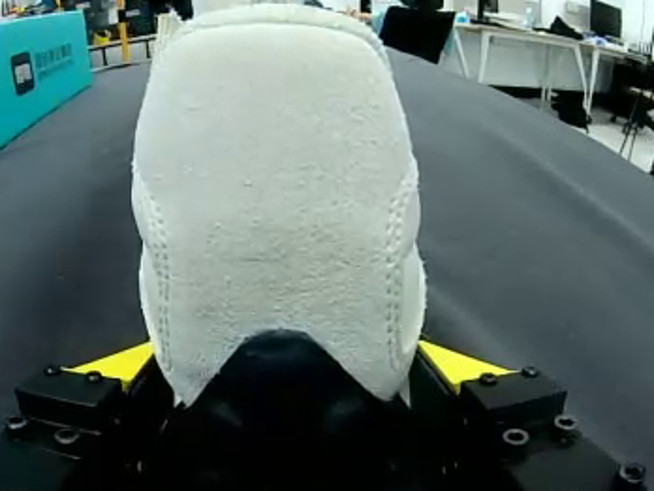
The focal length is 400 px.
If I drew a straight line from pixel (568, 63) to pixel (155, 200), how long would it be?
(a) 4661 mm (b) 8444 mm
a
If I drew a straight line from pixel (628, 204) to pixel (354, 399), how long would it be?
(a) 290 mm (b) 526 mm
a
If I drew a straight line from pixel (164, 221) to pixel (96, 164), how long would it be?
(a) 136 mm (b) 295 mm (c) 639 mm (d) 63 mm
b
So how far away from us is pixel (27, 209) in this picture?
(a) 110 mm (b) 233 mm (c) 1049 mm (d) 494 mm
b
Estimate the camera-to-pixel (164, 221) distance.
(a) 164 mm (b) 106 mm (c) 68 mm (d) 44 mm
c
